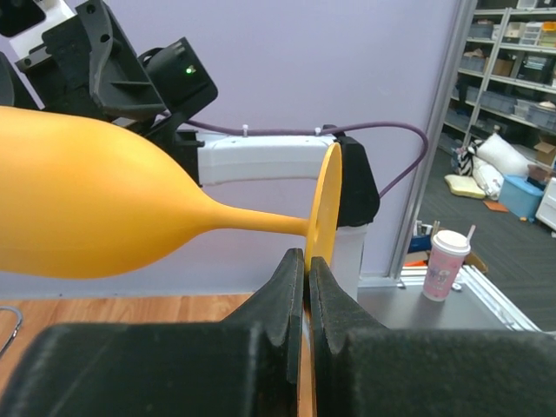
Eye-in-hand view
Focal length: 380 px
Measured from the camera, pixel (3, 134) is 165 millimeters away.
The camera is separated from pixel (84, 95) by 328 millimeters.
The distance from the camera to pixel (216, 290) comes out to 961 millimeters.
The distance from the camera to pixel (437, 193) is 4031 millimeters.
From the lens, pixel (400, 70) is about 788 millimeters away.
The real-world distance between pixel (400, 70) and pixel (84, 95) is approximately 657 millimeters.
